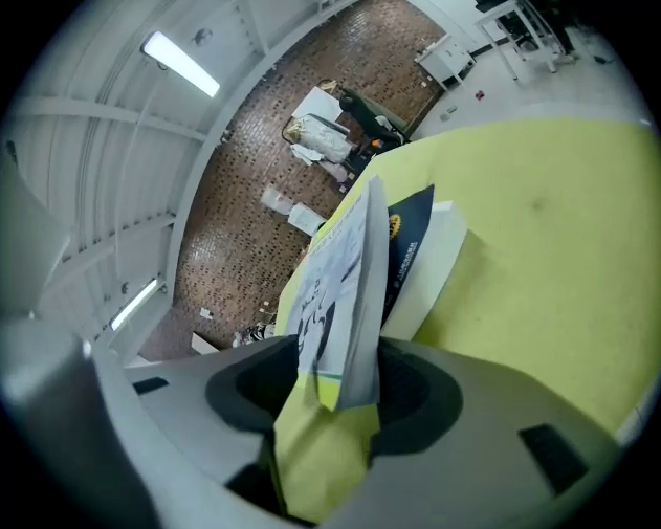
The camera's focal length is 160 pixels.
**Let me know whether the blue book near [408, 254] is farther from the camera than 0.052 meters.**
Yes

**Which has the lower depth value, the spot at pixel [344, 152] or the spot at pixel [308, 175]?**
spot at pixel [344, 152]

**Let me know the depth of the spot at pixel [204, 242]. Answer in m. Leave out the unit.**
2.41

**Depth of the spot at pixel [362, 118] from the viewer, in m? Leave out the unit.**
1.29

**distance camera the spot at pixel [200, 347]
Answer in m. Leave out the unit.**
3.42

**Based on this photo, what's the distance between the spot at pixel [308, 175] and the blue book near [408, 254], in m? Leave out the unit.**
2.54

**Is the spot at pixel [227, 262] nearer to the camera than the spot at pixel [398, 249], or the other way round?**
spot at pixel [398, 249]

